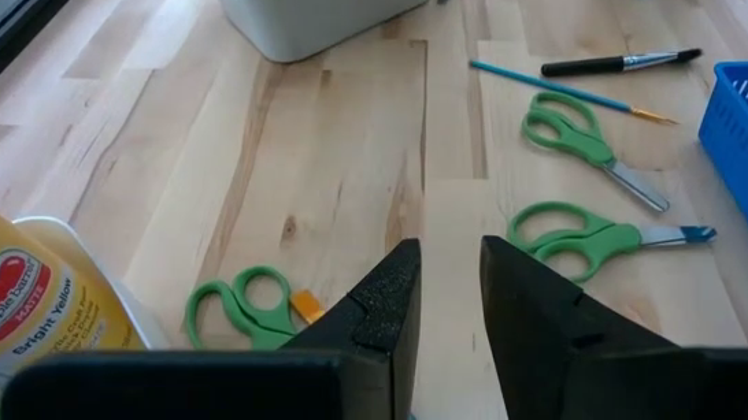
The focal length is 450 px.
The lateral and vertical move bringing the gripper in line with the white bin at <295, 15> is 10 cm to the left and 6 cm up.
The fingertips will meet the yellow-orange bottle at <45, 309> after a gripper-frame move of 15 cm to the left, 5 cm down and 4 cm forward.
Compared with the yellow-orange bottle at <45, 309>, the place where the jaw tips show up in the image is higher.
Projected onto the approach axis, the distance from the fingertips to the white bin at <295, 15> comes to 27 cm.
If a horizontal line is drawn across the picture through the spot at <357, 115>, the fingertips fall below it.
